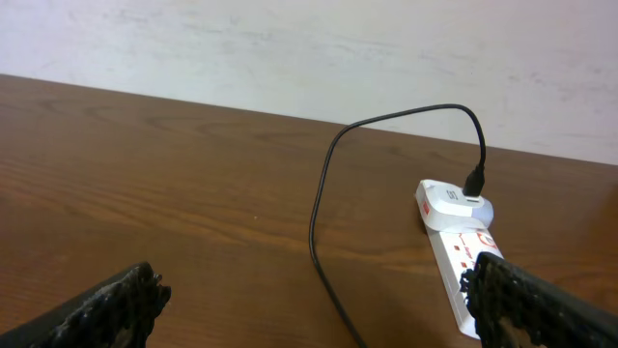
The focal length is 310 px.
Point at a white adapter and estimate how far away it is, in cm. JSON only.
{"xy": [458, 216], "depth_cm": 32.9}
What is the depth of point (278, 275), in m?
0.292
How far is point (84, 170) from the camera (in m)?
0.397
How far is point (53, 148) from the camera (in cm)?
43.4
